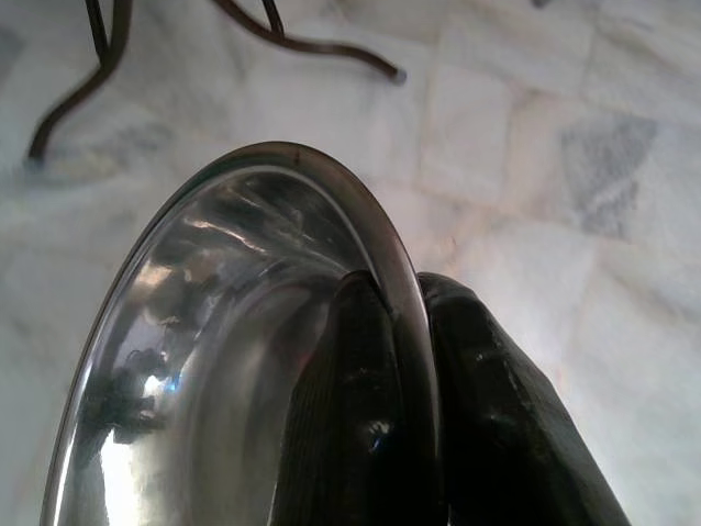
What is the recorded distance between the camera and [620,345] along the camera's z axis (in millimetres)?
676

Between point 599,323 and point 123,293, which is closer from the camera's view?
point 123,293

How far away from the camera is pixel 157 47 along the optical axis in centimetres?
83.3

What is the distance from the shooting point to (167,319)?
0.187 meters

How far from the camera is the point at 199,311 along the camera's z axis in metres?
0.187

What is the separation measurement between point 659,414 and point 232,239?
726mm

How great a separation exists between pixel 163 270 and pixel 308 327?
0.069 meters

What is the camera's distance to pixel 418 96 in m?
0.805

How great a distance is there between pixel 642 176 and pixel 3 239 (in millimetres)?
1123

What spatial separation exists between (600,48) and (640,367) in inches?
23.37

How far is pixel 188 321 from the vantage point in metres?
0.188

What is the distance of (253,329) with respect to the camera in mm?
178

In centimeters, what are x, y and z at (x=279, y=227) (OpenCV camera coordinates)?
(-2.4, -1.2, 15.2)

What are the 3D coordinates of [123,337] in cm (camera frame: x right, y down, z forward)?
(-9.4, 3.1, 18.4)

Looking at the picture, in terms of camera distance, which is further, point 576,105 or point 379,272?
point 576,105

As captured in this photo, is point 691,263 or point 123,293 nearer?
point 123,293

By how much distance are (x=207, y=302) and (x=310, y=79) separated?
0.724 m

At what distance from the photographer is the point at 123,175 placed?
785mm

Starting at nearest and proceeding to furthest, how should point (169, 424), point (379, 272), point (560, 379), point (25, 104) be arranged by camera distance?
point (379, 272) < point (169, 424) < point (560, 379) < point (25, 104)

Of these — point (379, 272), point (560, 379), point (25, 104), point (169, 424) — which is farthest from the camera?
point (25, 104)

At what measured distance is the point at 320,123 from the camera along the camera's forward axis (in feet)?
2.603

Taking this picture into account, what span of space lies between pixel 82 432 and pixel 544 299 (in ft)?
2.165

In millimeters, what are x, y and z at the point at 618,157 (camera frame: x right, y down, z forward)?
(475, -187, 783)
